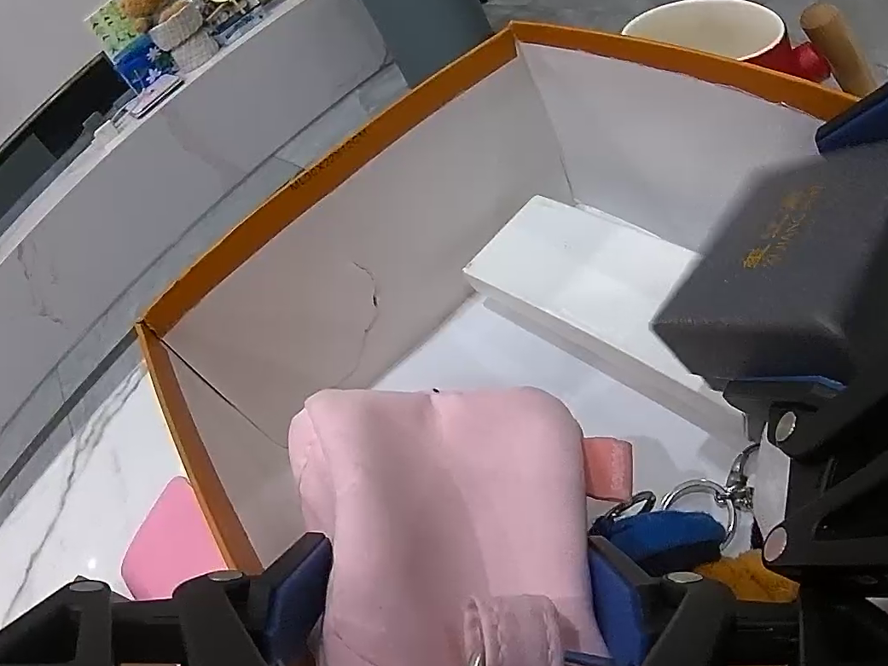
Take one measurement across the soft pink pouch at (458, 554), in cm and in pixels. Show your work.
Physical size ~ 5.2 cm
Edges: (332, 571), (586, 538)
Size in pixels = sqrt((586 - 332)**2 + (571 - 538)**2) = 256 px
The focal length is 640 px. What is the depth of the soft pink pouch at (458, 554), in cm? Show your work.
Depth = focal length * physical size / size in pixels = 640 * 5.2 / 256 = 13.0 cm
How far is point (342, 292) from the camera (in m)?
0.277
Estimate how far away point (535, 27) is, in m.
0.241
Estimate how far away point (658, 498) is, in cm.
22.6
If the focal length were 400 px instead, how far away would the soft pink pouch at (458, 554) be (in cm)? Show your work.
Depth = focal length * physical size / size in pixels = 400 * 5.2 / 256 = 8.1 cm
